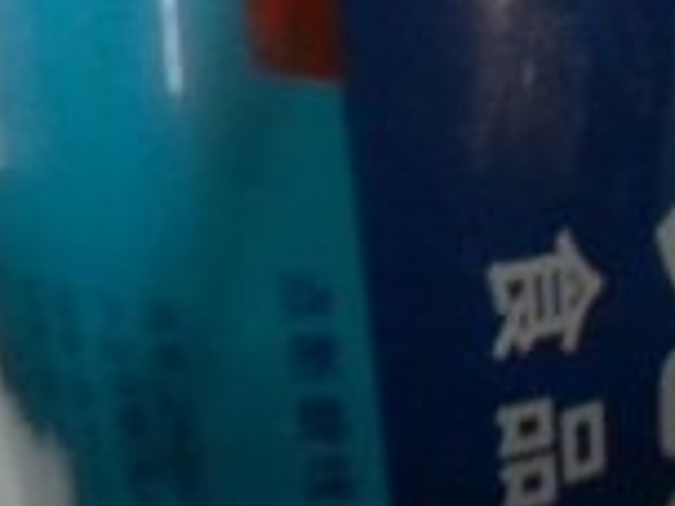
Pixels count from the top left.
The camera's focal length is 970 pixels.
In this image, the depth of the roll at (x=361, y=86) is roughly 5 centimetres.
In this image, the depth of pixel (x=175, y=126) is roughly 5 centimetres.
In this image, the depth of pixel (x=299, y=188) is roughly 5 centimetres.
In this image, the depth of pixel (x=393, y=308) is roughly 5 centimetres.
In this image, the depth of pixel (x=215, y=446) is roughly 5 centimetres.
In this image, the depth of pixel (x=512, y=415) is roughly 5 centimetres.
